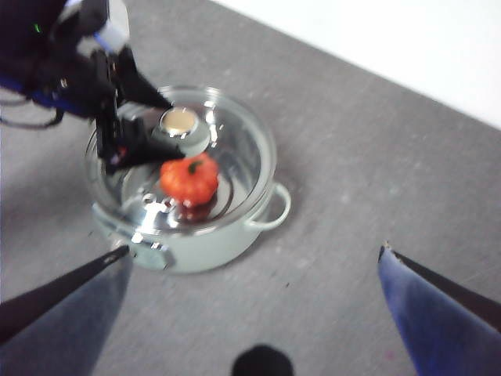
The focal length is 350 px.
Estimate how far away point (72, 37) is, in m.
0.311
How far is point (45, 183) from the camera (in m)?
0.568
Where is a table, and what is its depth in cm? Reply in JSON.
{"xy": [353, 234], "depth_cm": 56.0}
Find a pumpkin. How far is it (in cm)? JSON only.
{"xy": [189, 178], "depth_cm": 46.8}
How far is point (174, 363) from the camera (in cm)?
44.3
